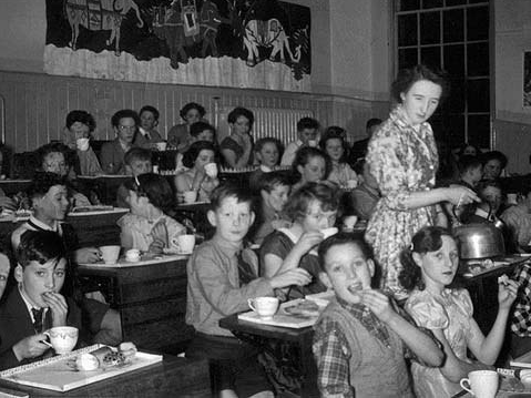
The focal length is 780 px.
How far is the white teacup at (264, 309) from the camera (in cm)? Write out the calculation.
Endpoints: (248, 305), (279, 305)
True size ≈ 11.9 cm
Size in pixels = 279 − 248 = 31 px
Distance = focal length × true size ÷ size in pixels = 780 × 11.9 ÷ 31 = 299.4 cm
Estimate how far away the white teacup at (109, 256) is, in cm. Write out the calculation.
Endpoints: (99, 252), (120, 252)
True size ≈ 11.5 cm
Size in pixels = 120 − 99 = 21 px
Distance = focal length × true size ÷ size in pixels = 780 × 11.5 ÷ 21 = 427.1 cm
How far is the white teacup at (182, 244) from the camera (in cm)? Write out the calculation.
Endpoints: (172, 244), (195, 244)
True size ≈ 13.7 cm
Size in pixels = 195 − 172 = 23 px
Distance = focal length × true size ÷ size in pixels = 780 × 13.7 ÷ 23 = 464.6 cm
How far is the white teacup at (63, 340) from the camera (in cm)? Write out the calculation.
Endpoints: (45, 333), (78, 333)
True size ≈ 10.8 cm
Size in pixels = 78 − 45 = 33 px
Distance = focal length × true size ÷ size in pixels = 780 × 10.8 ÷ 33 = 255.3 cm
